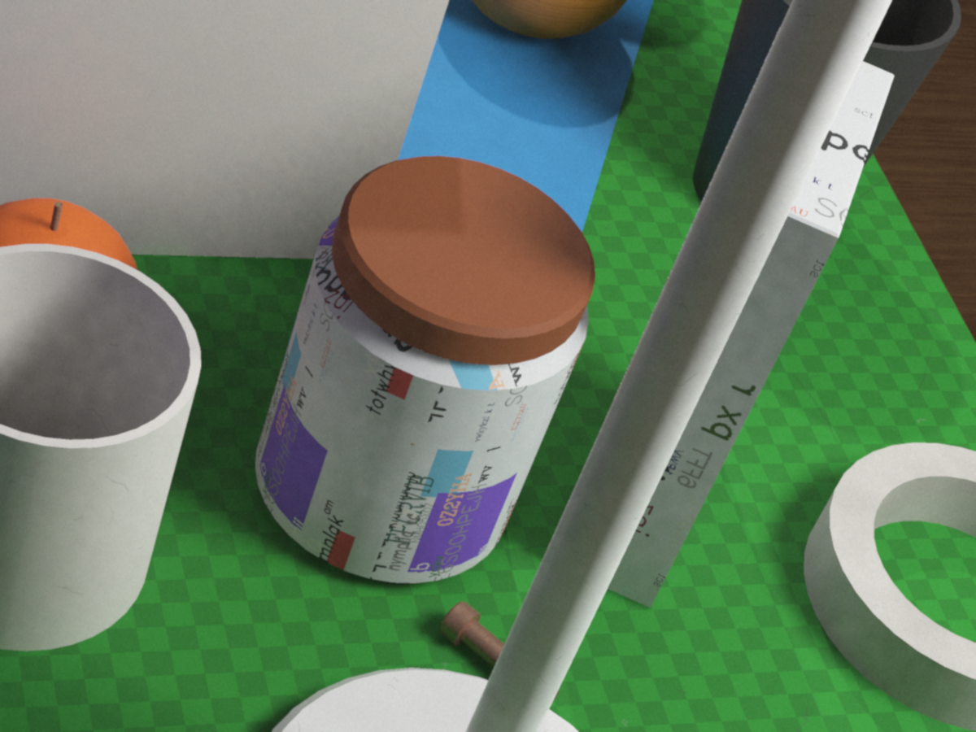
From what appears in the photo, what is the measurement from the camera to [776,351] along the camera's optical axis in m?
0.664

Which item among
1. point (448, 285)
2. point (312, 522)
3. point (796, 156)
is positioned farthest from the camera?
point (312, 522)

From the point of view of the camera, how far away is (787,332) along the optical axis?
659 mm

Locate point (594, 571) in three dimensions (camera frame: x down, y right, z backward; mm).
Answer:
(50, 26, -552)

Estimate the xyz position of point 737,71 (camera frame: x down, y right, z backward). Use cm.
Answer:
(-11.2, 9.5, -86.4)

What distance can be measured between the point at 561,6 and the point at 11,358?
0.322m

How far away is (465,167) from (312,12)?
85 millimetres

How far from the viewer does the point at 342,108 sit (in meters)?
0.771

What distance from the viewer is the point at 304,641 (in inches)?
27.39

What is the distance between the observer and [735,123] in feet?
2.864

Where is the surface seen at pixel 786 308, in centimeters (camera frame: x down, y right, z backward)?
(-1.6, 8.6, -65.4)

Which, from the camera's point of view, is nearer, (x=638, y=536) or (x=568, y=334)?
(x=568, y=334)

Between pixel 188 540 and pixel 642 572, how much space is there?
0.146m

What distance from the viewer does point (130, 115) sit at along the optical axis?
750mm

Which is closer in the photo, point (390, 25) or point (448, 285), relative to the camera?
point (448, 285)

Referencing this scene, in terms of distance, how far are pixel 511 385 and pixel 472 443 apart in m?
0.024

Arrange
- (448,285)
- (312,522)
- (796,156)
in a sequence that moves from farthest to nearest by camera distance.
(312,522) → (448,285) → (796,156)

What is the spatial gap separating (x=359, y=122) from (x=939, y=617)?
0.261 meters

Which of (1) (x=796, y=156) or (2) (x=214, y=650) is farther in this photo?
(2) (x=214, y=650)

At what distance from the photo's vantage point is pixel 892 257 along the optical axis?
917mm

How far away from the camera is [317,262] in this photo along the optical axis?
675mm

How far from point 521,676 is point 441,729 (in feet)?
0.306

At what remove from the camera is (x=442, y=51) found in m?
0.931
